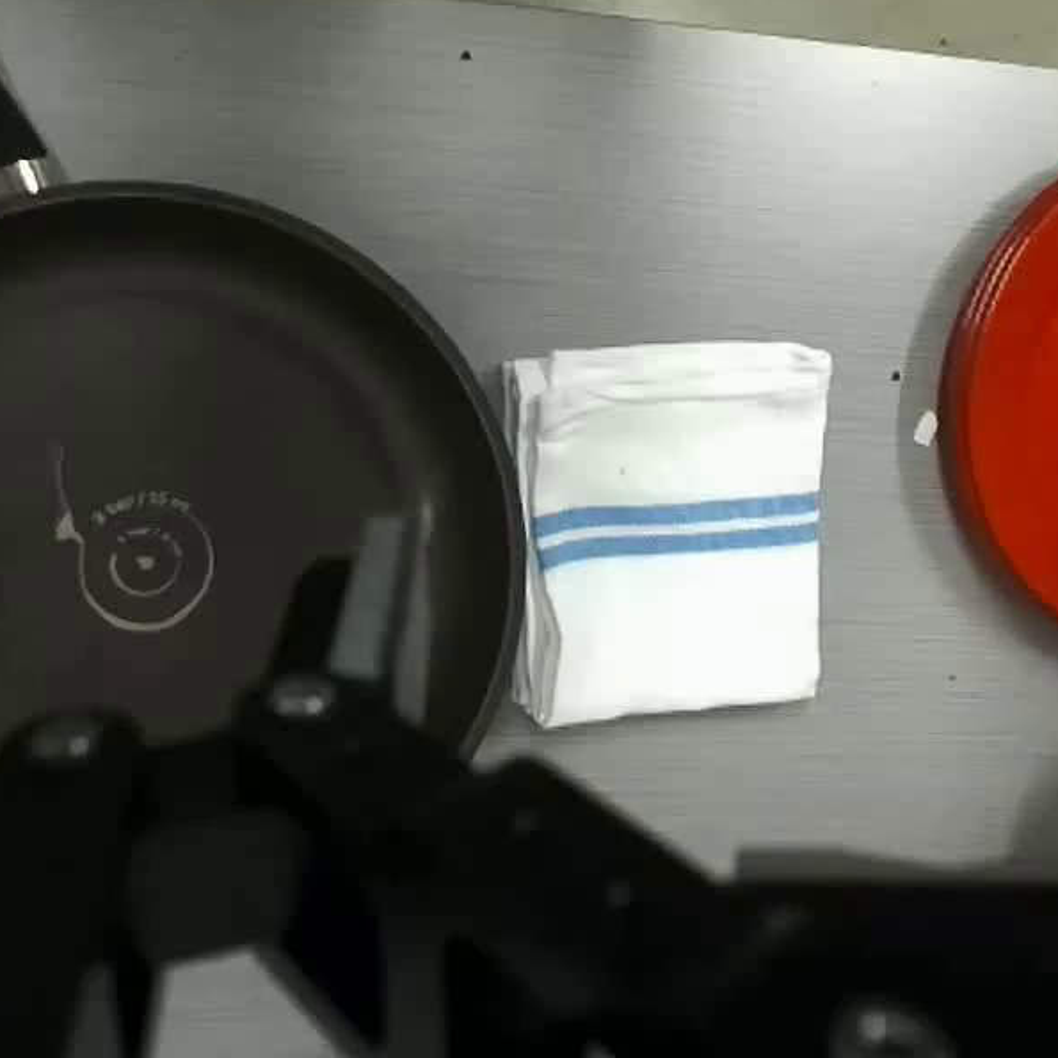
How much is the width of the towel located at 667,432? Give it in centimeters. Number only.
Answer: 13
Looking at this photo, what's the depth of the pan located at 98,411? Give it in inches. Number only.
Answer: 22
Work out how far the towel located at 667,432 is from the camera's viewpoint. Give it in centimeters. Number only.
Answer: 57
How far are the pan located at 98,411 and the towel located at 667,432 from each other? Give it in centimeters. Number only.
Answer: 24
